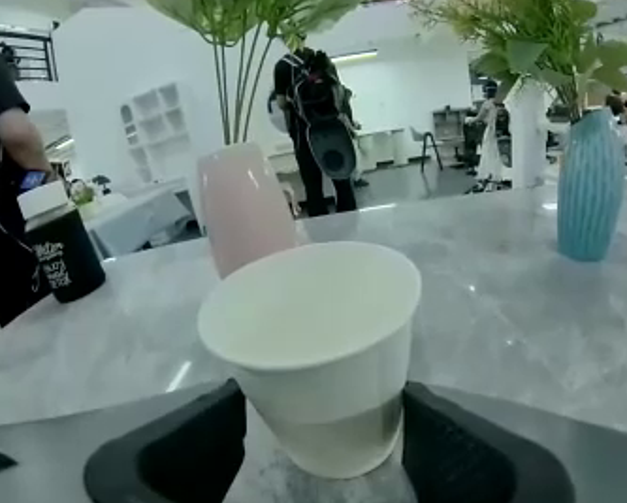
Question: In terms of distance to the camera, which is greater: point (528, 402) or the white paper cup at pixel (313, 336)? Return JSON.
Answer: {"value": "point (528, 402)"}

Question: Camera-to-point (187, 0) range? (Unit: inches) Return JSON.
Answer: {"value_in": 5}

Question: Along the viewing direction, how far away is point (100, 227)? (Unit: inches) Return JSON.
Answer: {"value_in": 36}

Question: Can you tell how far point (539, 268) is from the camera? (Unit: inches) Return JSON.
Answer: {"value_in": 8}

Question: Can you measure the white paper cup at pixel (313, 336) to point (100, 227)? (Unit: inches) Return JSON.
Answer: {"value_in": 45}

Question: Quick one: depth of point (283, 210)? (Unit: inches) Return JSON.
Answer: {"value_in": 7}

